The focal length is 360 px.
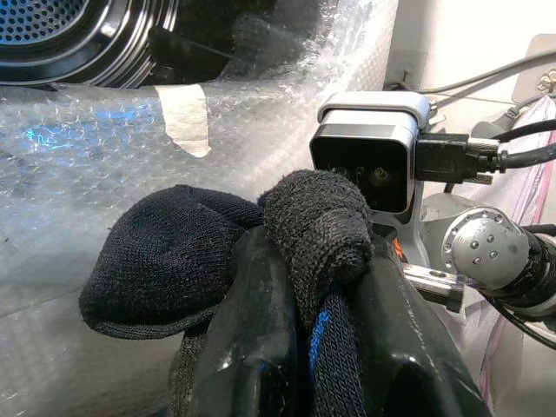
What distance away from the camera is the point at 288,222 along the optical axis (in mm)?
76

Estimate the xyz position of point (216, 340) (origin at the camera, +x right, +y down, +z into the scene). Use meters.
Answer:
(-0.011, 0.024, 0.062)

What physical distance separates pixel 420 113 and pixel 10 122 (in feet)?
0.619

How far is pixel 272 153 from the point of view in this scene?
29.6 centimetres

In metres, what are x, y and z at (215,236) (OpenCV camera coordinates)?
(-0.018, 0.008, 0.098)

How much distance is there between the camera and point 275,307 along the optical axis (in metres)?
0.063

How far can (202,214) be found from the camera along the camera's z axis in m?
0.103

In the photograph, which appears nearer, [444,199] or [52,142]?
[52,142]

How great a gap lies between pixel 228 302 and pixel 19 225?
16.7cm

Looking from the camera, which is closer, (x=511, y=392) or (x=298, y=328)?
(x=298, y=328)

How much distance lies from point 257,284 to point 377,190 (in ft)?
0.303

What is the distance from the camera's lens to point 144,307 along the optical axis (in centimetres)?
9.1

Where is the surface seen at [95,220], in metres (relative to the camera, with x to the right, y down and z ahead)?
(-0.108, 0.007, 0.204)

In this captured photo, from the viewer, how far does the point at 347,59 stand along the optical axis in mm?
325

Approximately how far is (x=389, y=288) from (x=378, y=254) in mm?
11

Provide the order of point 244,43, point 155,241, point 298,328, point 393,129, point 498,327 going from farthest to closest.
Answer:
1. point 498,327
2. point 244,43
3. point 393,129
4. point 155,241
5. point 298,328

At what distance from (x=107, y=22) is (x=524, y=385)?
927 millimetres

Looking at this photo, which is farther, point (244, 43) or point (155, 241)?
point (244, 43)

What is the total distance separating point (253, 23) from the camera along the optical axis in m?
0.370

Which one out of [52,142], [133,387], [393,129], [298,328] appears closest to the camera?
[298,328]

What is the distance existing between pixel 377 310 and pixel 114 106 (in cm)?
19.6

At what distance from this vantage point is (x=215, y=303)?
0.095 m

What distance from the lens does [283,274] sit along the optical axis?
2.77 inches
